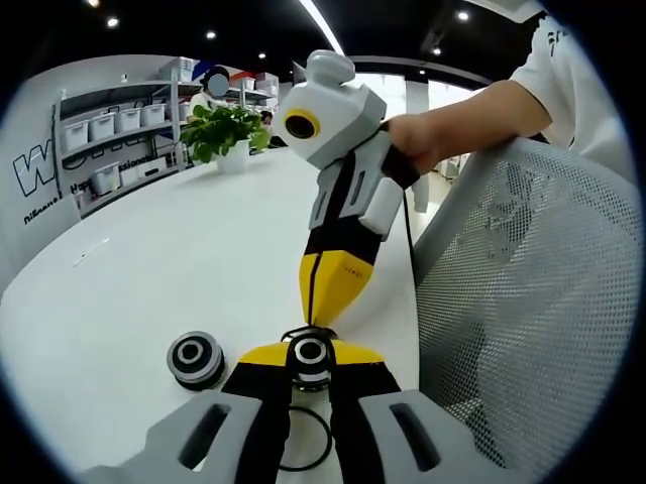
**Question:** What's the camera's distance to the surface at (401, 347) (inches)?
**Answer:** The depth is 5.5in.

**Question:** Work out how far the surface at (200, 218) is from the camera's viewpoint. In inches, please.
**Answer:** Depth: 14.5in.

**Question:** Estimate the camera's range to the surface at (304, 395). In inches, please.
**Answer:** I'd say 4.3in.

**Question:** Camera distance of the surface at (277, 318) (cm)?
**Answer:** Somewhere near 16.9cm.

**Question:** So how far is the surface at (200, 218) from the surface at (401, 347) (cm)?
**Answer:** Roughly 39.5cm in a straight line.

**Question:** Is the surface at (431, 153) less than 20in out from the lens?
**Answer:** Yes.

